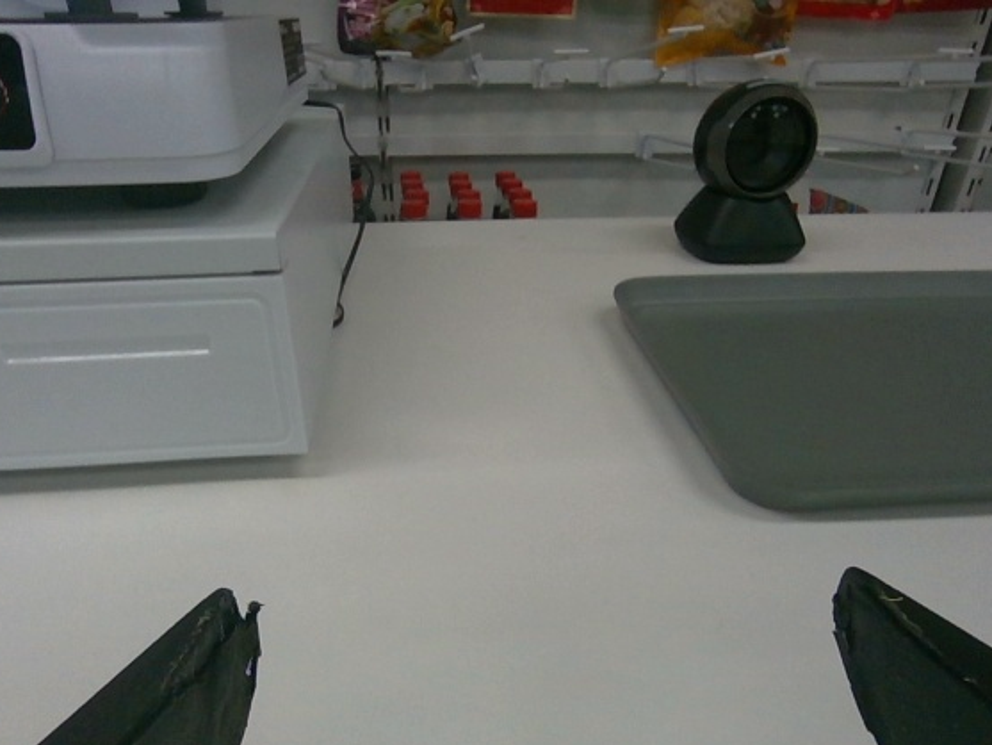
Question: Please say if the white cash register at (82,230) is on the left or right of the tool.
A) left B) right
Answer: A) left

Question: Report the distance the white cash register at (82,230) lies ahead of the fingertips along the gripper's heading.
A) 131 mm B) 478 mm C) 201 mm D) 310 mm
Answer: C) 201 mm

